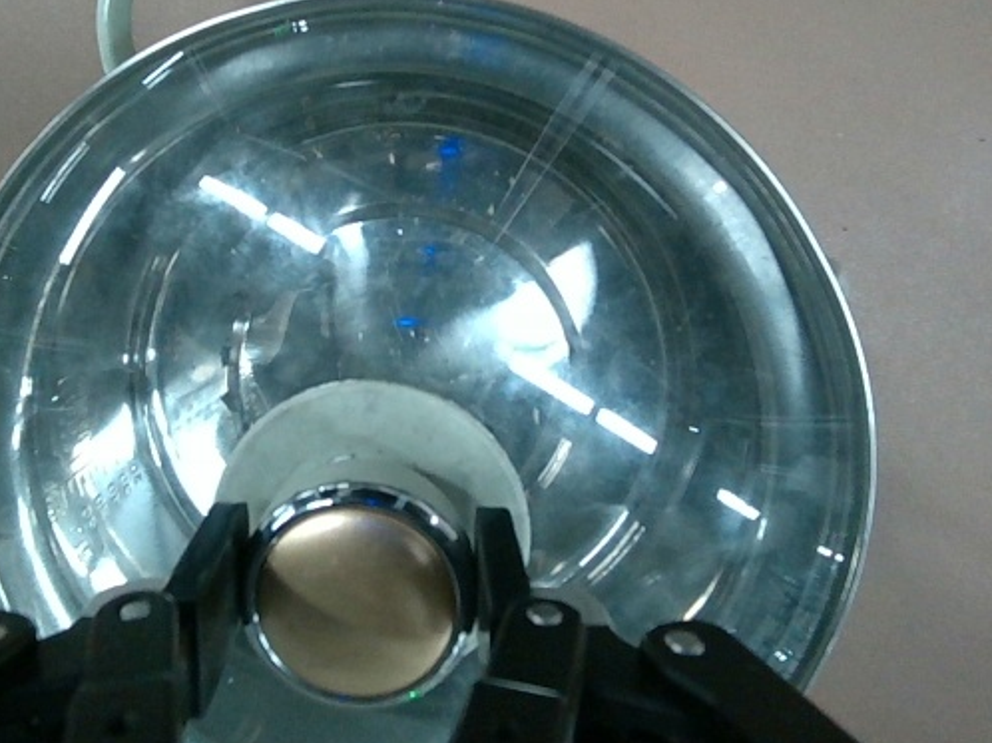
The width across the coppery knob at x=359, y=594 works out to 3.8 cm.
The coppery knob at x=359, y=594 and the lid at x=423, y=255 differ in depth, and the closer of them is the coppery knob.
The lid at x=423, y=255 lies at a distance from the coppery knob at x=359, y=594 of about 16.8 cm.
